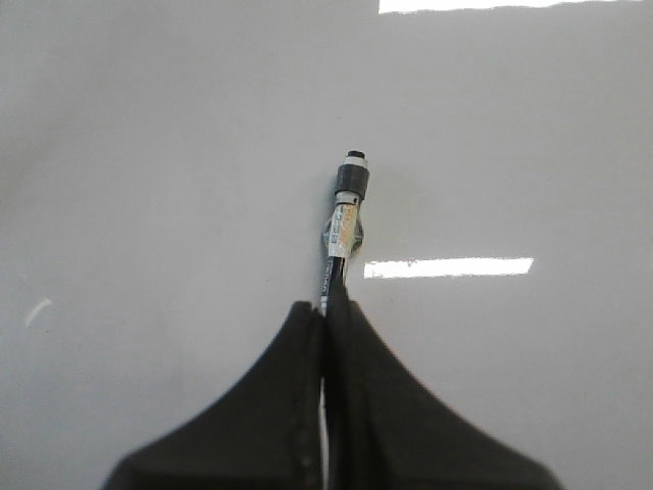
Camera distance of the black marker? (in inches) Format: JSON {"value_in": 14.4}
I want to know how far the surface at [238, 424] is from the camera. (in inches) Format: JSON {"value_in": 2.7}
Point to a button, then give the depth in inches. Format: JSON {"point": null, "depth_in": null}
